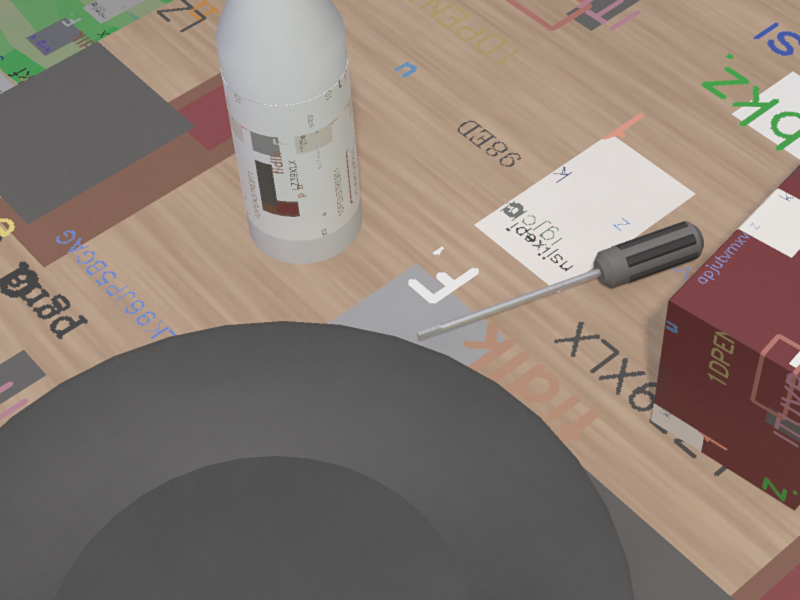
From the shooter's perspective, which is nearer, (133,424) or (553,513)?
(553,513)

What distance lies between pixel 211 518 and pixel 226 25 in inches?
7.30

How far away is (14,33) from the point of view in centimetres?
203.1

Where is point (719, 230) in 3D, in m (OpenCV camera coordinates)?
(0.138, -0.030, 0.660)

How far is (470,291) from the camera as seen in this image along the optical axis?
0.644 meters

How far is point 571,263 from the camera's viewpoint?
65.2 cm

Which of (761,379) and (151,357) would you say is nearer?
(761,379)

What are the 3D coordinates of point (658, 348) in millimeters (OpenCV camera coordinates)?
(105, 20, 620)

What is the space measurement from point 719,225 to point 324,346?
0.601 feet

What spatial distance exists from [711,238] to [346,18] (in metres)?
0.222

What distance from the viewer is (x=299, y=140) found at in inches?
23.72

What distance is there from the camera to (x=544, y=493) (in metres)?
0.562

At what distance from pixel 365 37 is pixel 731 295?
0.281 metres

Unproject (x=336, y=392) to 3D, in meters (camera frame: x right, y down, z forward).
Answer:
(-0.025, 0.036, 0.599)

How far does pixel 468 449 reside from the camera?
578 millimetres

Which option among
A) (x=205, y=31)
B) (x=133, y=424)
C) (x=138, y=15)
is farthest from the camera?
(x=138, y=15)

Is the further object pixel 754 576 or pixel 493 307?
pixel 493 307

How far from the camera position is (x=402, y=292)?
64.5 centimetres

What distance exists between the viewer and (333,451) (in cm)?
58.8

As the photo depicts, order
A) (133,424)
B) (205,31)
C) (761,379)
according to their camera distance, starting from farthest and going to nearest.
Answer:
(205,31), (133,424), (761,379)

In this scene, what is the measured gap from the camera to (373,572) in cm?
55.5

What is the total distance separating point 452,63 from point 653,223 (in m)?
0.137

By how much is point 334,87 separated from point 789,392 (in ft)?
0.680
